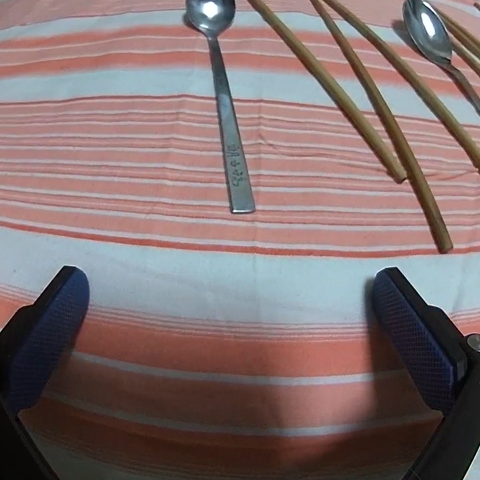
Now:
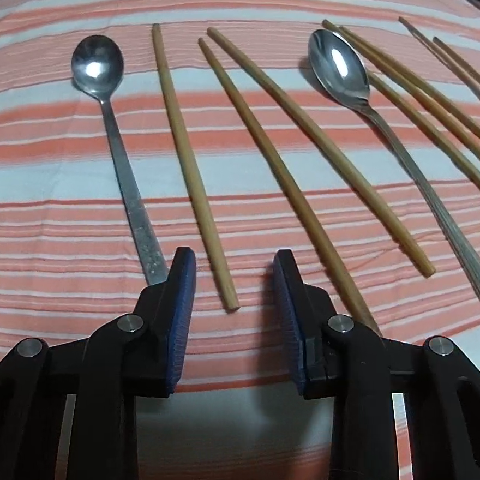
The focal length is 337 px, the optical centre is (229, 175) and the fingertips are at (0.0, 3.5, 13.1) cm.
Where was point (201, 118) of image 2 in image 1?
[314, 50]
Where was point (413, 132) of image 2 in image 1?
out of view
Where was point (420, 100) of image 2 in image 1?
out of view
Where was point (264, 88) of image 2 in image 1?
[366, 36]
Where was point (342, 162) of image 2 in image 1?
[433, 99]
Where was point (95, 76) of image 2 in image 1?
[211, 14]
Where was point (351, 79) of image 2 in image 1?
[437, 41]
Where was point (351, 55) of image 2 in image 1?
[437, 22]
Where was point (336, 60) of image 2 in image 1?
[425, 23]
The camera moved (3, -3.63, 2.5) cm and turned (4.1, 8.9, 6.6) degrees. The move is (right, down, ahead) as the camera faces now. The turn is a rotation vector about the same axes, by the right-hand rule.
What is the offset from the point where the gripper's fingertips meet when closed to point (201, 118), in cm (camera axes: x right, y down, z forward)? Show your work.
In image 1: (314, 50)
Lens distortion: too large to triangulate
Estimated depth: about 18.3 cm
Right of the camera = (x - centre x) * depth / focal length = (201 - 229) * 18.3 / 337 = -1.5 cm
Down from the camera = (y - centre y) * depth / focal length = (118 - 175) * 18.3 / 337 = -3.1 cm
Offset = (right, down, depth) - fingertips = (-1.5, -3.1, 18.3) - (0.0, 3.5, 13.1) = (-1.5, -6.6, 5.2) cm
Would closing now pinch that exact spot? no
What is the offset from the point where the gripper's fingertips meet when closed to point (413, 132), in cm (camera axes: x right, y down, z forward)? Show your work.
In image 1: out of view, so can't triangulate
Estimated depth: about 18.5 cm
Right of the camera: about 11.3 cm
Down from the camera: about -2.6 cm
Offset = (right, down, depth) - fingertips = (11.3, -2.6, 18.5) - (0.0, 3.5, 13.1) = (11.3, -6.1, 5.4) cm
Would closing now pinch that exact spot? no
